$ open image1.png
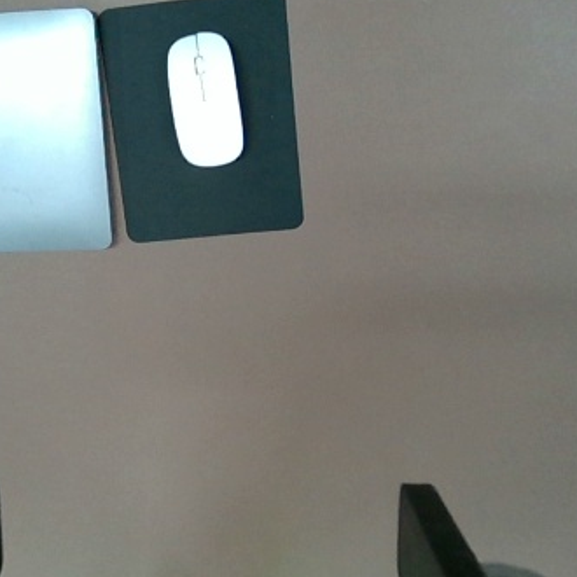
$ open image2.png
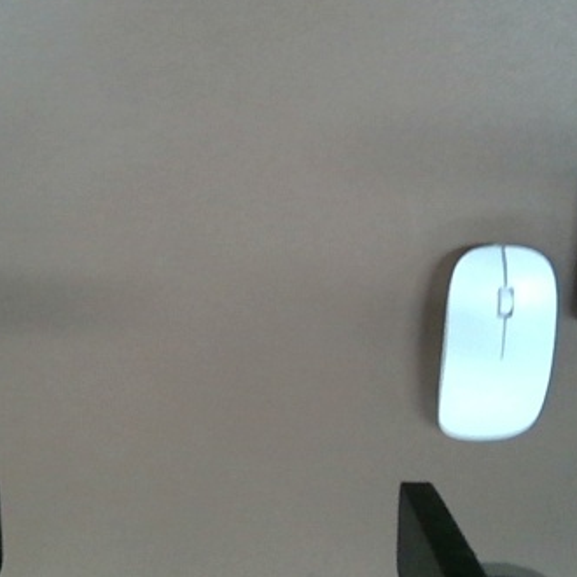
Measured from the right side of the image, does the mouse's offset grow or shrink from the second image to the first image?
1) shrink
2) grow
2)
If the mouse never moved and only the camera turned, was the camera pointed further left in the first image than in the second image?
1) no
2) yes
1)
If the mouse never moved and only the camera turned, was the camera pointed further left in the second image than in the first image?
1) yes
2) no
1)
